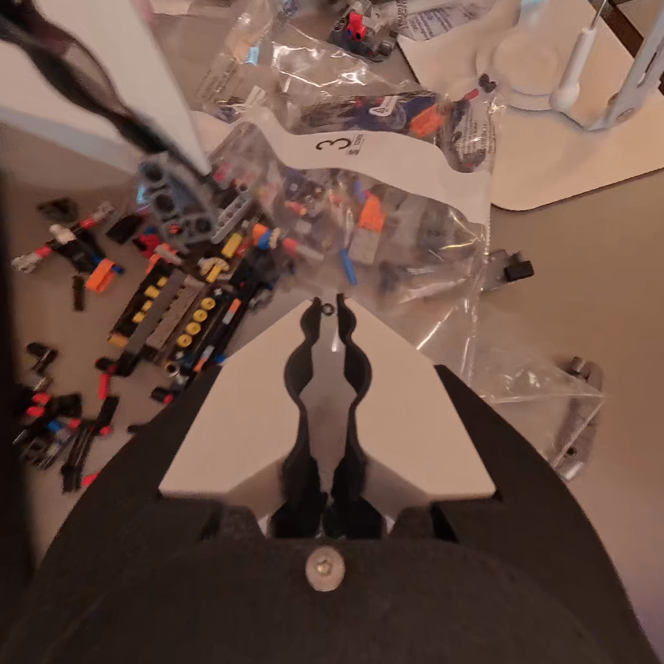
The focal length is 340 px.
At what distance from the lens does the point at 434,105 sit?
22.8 centimetres

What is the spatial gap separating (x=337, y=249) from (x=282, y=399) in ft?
0.53

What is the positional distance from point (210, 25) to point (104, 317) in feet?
0.88

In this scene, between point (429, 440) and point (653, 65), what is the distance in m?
0.28

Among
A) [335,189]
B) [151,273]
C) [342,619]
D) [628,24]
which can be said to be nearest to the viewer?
[342,619]

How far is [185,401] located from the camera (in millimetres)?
82

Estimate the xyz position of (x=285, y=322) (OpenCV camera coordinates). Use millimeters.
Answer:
(-16, -3, 113)

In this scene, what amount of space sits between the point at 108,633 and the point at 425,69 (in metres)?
0.35

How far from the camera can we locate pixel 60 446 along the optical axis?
0.637 feet

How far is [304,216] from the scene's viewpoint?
218mm

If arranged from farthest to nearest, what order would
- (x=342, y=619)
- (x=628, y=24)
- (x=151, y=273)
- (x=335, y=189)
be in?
1. (x=628, y=24)
2. (x=335, y=189)
3. (x=151, y=273)
4. (x=342, y=619)

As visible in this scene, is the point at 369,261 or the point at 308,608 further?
the point at 369,261

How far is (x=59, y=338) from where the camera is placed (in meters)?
0.22

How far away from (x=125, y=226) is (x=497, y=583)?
271 millimetres

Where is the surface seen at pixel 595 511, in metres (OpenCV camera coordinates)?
(0.145, 0.099, 0.189)

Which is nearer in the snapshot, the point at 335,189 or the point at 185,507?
the point at 185,507

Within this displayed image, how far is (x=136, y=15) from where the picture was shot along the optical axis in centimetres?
9.2

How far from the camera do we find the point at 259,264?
22.1cm

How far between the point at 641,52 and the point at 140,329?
0.32m

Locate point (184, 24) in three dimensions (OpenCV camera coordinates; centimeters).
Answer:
(-12.8, -26.7, 29.3)

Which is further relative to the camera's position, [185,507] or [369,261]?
[369,261]

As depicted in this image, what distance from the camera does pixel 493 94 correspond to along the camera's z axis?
251 millimetres

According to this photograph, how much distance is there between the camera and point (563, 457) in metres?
0.19
